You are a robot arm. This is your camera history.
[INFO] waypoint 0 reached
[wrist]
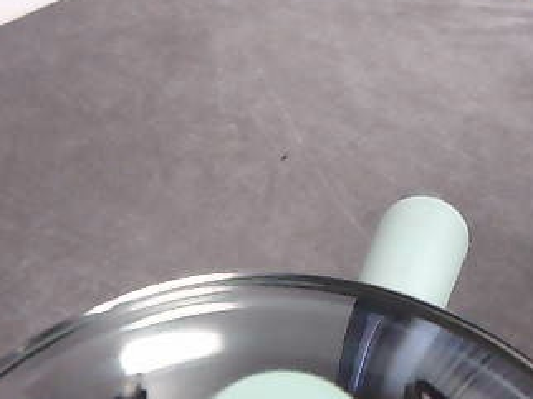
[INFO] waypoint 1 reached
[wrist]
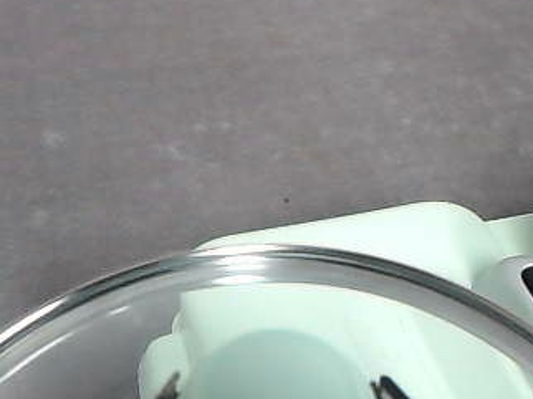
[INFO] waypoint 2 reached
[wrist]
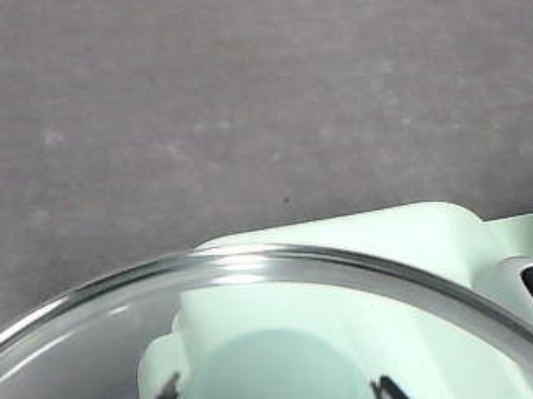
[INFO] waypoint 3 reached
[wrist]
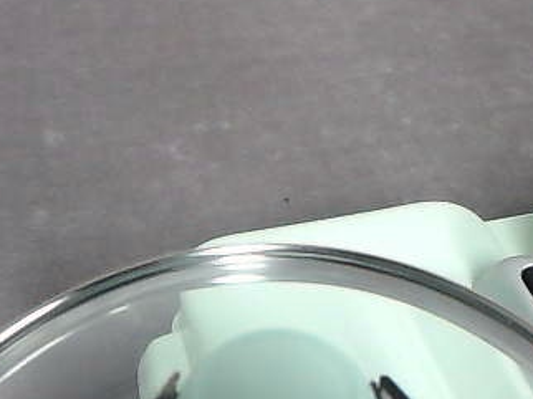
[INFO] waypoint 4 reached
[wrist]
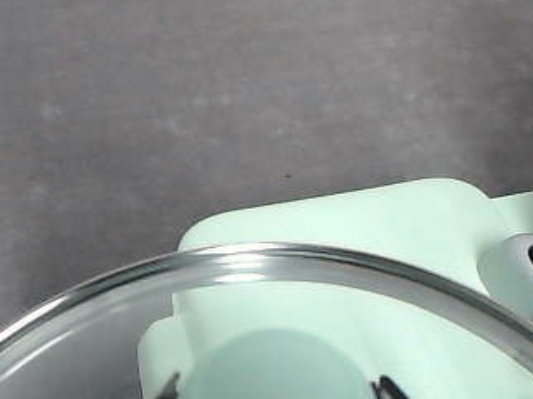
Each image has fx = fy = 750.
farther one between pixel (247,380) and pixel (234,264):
pixel (234,264)
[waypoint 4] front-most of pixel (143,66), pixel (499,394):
pixel (499,394)
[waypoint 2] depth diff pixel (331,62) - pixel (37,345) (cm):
44.5
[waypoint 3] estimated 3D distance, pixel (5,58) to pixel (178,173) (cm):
17.0
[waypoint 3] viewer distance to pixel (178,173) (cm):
50.5
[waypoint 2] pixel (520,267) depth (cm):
32.4
